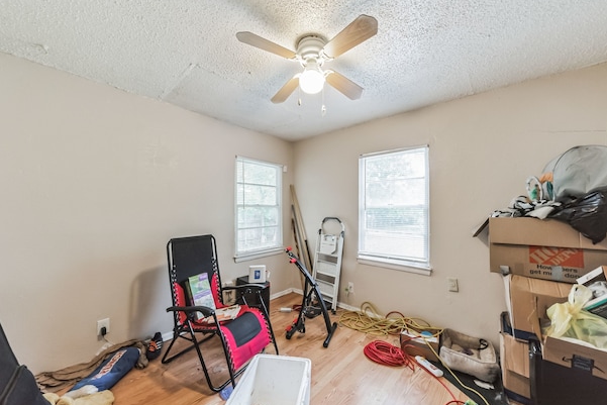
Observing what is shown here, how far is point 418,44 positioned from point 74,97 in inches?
102

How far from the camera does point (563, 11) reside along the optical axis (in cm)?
129

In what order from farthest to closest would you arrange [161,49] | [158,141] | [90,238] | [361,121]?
1. [361,121]
2. [158,141]
3. [90,238]
4. [161,49]

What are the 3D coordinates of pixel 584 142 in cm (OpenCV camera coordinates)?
(207, -44, 174)

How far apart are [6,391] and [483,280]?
9.38 ft

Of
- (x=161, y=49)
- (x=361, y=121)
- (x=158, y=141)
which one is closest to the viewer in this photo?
(x=161, y=49)

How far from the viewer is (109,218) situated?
2.07 metres

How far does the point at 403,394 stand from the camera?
1634 millimetres

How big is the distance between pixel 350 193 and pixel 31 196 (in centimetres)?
287

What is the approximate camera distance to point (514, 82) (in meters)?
1.98

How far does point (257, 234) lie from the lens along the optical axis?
330cm

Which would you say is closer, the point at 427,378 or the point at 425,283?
the point at 427,378

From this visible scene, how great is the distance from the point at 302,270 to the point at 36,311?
202 cm

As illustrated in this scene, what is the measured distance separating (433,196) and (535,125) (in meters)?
0.93

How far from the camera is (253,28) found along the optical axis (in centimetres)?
147

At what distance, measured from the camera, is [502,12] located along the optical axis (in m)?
1.30

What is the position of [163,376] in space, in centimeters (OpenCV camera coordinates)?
(-108, 135, 186)

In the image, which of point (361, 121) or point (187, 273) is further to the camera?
point (361, 121)

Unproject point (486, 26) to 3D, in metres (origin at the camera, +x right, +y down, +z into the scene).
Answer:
(1.07, -1.03, 1.40)

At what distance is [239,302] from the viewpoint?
2.38m

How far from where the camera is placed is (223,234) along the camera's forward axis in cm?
289

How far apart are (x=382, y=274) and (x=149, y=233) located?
2470 millimetres

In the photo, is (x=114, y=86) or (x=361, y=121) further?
(x=361, y=121)
